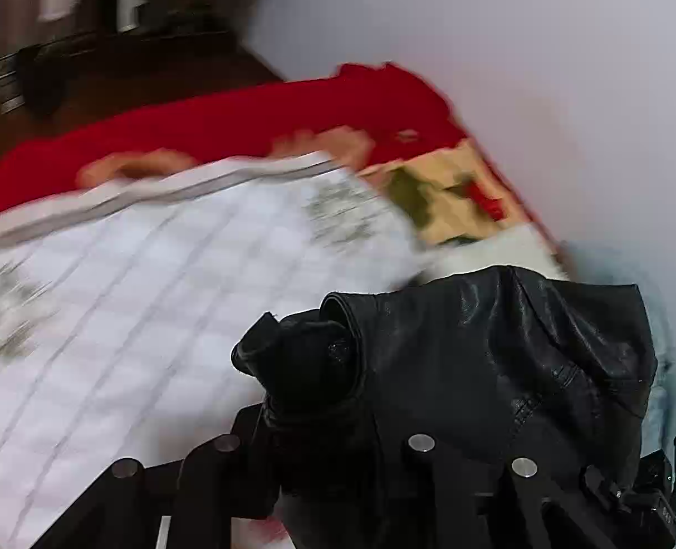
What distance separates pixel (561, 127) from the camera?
Approx. 0.907 metres
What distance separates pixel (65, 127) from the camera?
Approx. 0.819 metres
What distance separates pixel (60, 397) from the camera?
Approx. 0.240 metres
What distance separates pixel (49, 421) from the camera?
Approx. 0.221 metres
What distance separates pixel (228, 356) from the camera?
Approx. 0.369 metres
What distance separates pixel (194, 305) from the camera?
Approx. 0.372 metres
